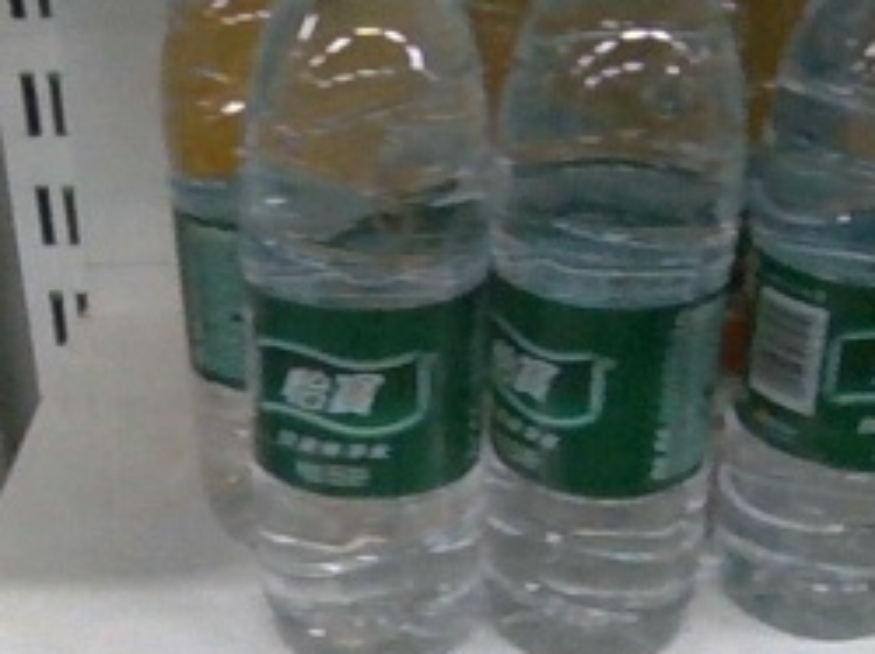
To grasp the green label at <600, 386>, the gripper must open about 0.055m.
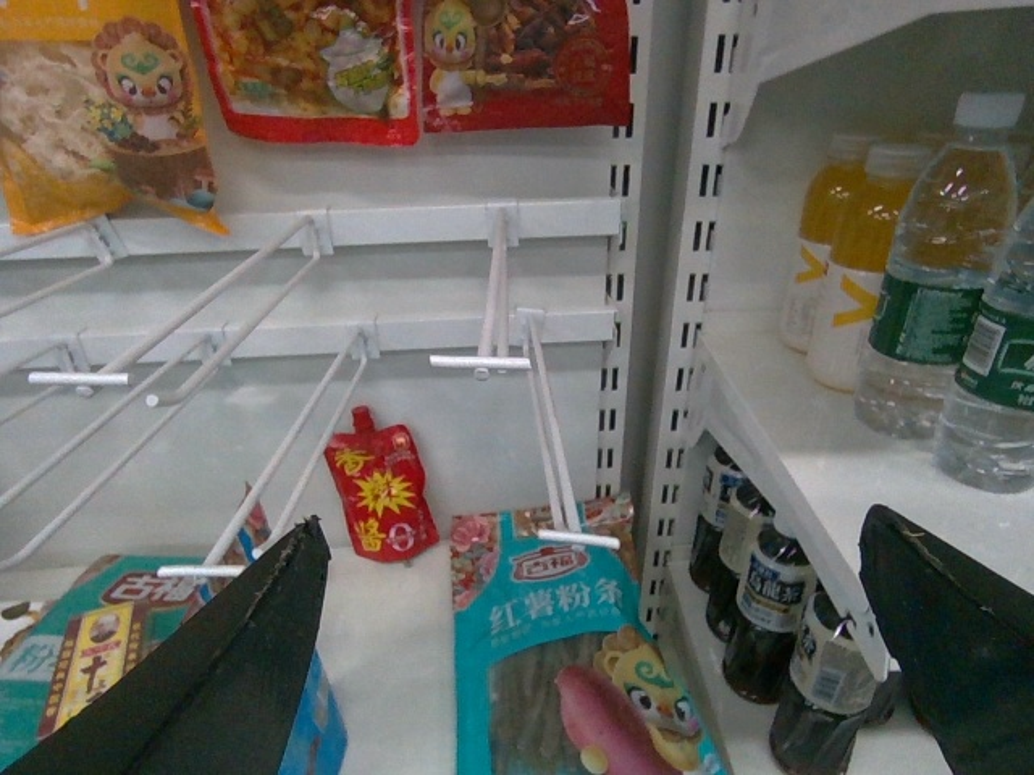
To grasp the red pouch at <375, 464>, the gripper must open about 0.088m.
